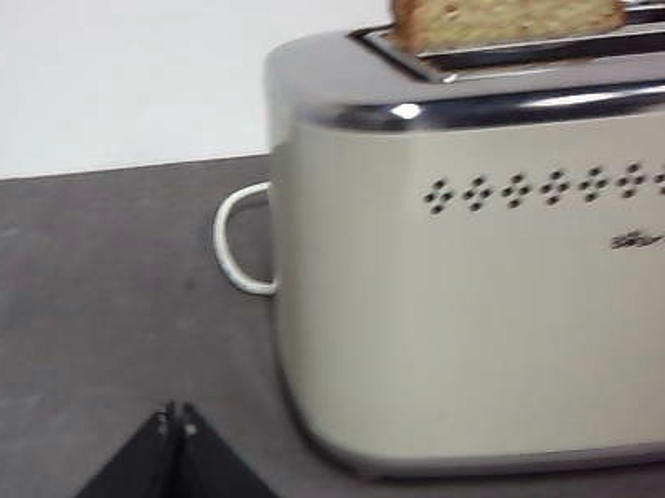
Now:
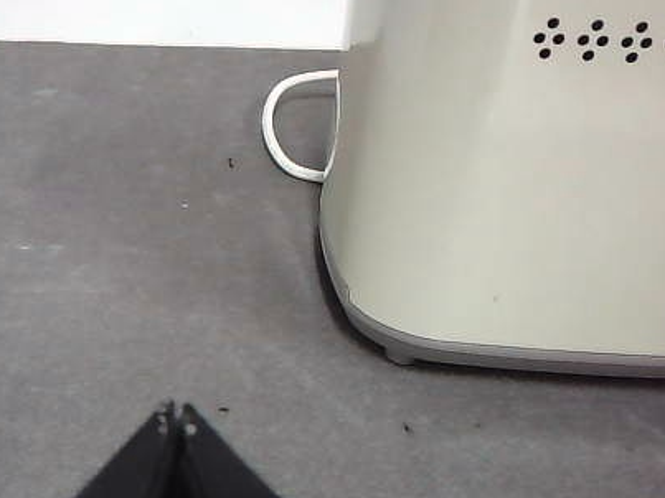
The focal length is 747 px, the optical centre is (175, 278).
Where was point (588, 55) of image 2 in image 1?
[474, 207]
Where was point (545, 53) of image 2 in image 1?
[436, 210]
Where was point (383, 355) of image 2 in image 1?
[352, 475]
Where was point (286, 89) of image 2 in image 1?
[234, 203]
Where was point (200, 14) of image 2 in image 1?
[146, 136]
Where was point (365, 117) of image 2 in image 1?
[297, 265]
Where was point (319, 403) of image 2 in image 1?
out of view
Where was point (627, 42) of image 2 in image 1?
[507, 192]
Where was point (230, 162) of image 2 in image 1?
[189, 285]
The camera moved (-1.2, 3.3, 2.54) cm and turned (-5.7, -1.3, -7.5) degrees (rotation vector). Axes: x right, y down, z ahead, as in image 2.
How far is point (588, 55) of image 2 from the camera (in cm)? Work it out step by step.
Match in image 1: (474, 207)
Lens distortion: small
Without the rotation = (474, 207) rotated by (5.7, 1.3, 7.5) degrees = (509, 172)
Shift in y = 172 − 55 = 117 px
Pixels from centre = 172 − 278 = -106 px
Depth = (focal length × move down − pixels from centre × move ahead) / shift = (747 × 3.3 − (-106) × 2.54) / 117 = (2465.1 − (-269.24)) / 117 = 2734.34 / 117 = 23.4 cm
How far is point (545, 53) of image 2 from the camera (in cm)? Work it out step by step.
Match in image 1: (436, 210)
Lens distortion: small
Without the rotation = (436, 210) rotated by (5.7, 1.3, 7.5) degrees = (470, 170)
Shift in y = 170 − 53 = 117 px
Pixels from centre = 170 − 278 = -108 px
Depth = (focal length × move down − pixels from centre × move ahead) / shift = (747 × 3.3 − (-108) × 2.54) / 117 = (2465.1 − (-274.32)) / 117 = 2739.42 / 117 = 23.4 cm
